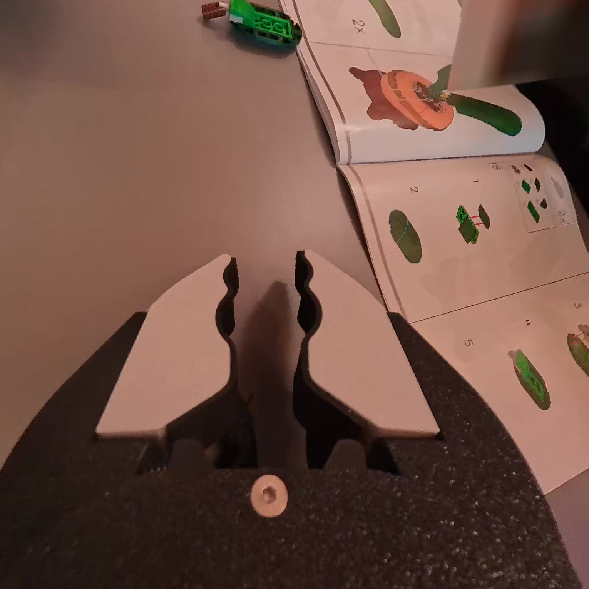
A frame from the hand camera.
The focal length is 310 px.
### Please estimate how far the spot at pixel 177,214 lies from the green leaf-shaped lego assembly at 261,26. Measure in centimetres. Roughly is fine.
About 14 centimetres apart.

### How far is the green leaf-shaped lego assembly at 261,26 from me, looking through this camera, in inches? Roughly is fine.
The camera is 7 inches from the green leaf-shaped lego assembly at 261,26.

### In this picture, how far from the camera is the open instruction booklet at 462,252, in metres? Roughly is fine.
About 0.20 metres.

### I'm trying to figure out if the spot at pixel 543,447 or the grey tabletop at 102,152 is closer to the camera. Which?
Should be the grey tabletop at 102,152.

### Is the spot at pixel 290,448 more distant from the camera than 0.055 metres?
yes

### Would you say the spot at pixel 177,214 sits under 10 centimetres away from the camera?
no

